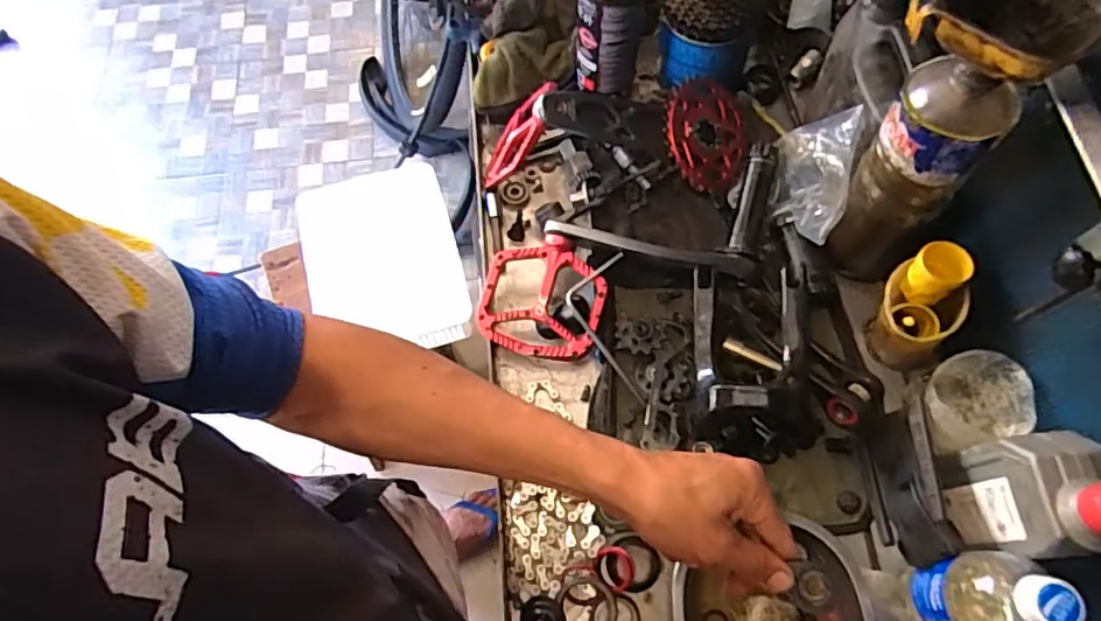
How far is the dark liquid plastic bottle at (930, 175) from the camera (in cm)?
54.3
